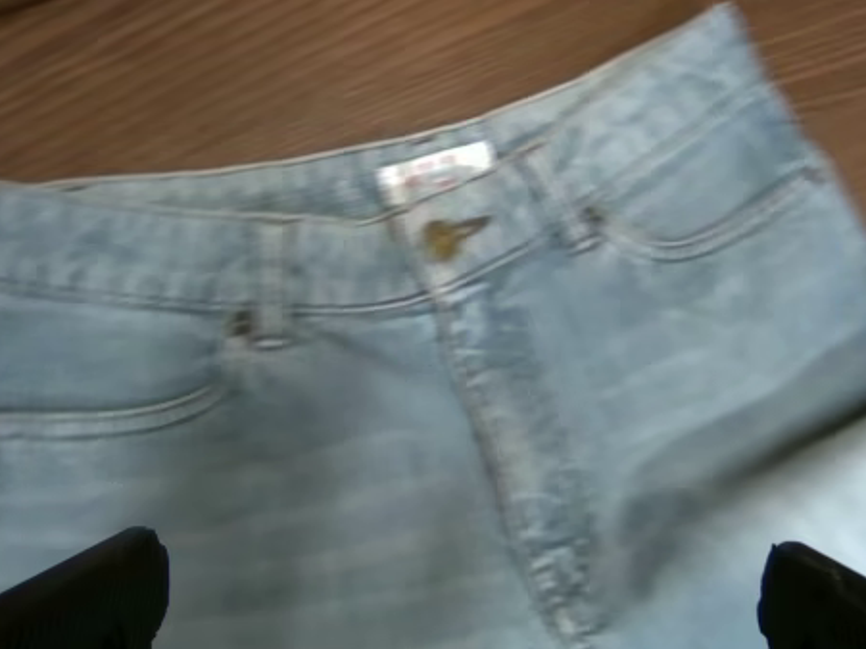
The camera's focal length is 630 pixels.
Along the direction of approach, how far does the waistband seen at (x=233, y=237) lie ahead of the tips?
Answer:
19.3 centimetres
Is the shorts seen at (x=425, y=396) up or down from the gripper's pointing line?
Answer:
down
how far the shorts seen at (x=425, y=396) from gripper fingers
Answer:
18.6 centimetres
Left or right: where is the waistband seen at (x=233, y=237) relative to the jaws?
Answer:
left
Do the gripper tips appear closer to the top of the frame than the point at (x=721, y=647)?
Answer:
yes
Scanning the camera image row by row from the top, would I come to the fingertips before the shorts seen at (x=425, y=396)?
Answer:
no
